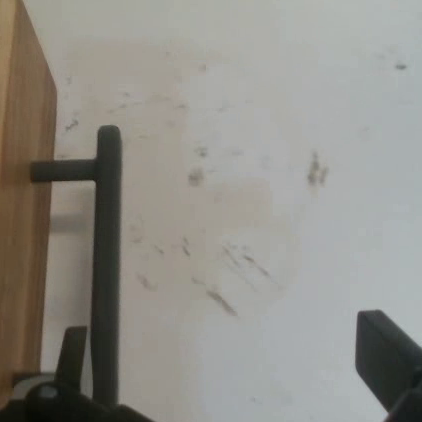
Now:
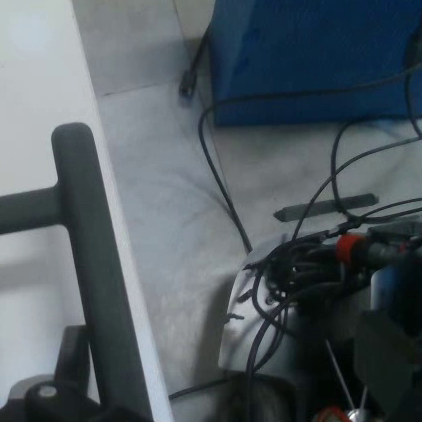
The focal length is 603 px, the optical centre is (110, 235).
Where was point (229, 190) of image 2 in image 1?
out of view
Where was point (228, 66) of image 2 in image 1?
out of view
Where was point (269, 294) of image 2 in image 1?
out of view
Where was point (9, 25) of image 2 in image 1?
out of view
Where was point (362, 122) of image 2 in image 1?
out of view
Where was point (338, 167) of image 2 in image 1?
out of view
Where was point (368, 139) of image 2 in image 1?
out of view
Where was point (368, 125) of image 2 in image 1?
out of view
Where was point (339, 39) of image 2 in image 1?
out of view
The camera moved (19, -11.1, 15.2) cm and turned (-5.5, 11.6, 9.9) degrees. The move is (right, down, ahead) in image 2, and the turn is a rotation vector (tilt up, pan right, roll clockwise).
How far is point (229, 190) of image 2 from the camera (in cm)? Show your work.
Same point in image 1: out of view, so can't triangulate
Depth ≈ 86.2 cm
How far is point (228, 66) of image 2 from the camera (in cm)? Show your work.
Same point in image 1: out of view, so can't triangulate
Depth ≈ 79.4 cm
